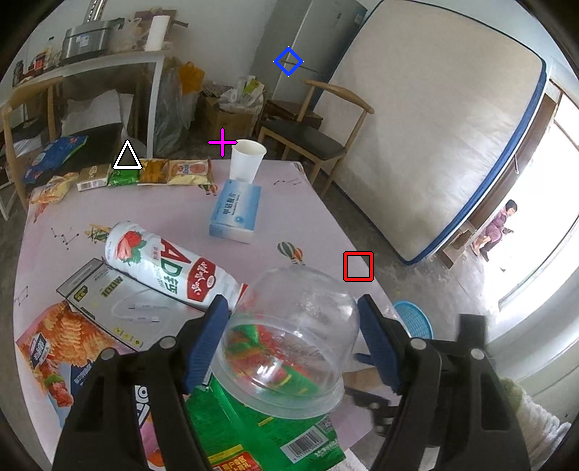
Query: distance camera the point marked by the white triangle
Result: Approx. 40.3 in
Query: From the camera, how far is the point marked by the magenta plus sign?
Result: Approx. 60.7 in
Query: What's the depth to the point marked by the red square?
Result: Approx. 16.1 in
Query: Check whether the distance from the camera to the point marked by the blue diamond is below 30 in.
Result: No
